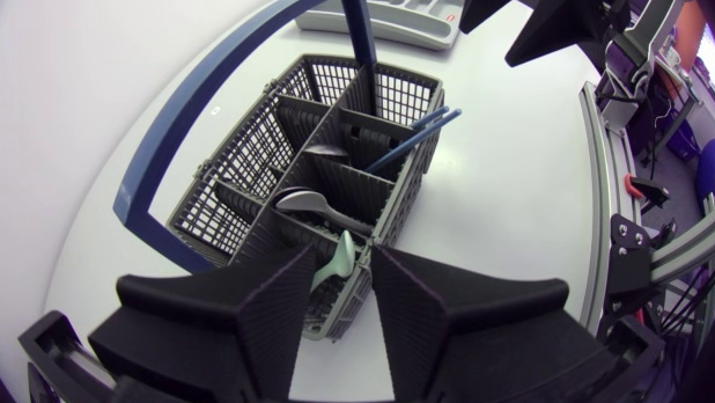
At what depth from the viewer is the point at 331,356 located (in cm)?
22.4

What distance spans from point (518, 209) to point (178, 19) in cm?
80.0

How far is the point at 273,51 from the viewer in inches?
17.95

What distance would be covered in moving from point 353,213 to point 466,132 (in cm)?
19.2

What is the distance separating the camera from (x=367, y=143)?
223 millimetres

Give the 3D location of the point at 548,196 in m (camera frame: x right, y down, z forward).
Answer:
(0.242, -0.001, 0.267)

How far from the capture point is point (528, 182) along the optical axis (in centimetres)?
27.9

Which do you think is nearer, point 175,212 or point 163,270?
point 175,212

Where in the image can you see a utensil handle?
[337, 257]

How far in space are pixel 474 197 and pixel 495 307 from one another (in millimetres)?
265

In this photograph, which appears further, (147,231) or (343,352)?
(343,352)

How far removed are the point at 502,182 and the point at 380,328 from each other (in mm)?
216

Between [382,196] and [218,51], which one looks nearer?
[218,51]

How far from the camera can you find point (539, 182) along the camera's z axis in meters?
0.277

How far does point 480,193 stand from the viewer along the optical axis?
28.0 cm

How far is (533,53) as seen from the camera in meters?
0.125

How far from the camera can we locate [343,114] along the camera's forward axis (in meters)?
0.210

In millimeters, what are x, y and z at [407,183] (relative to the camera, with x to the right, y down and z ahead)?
(34, -12, 175)
